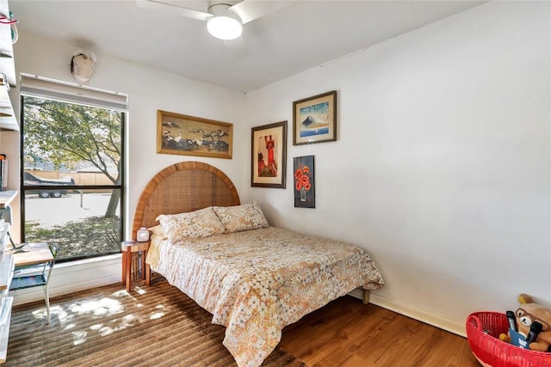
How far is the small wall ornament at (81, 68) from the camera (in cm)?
261.1
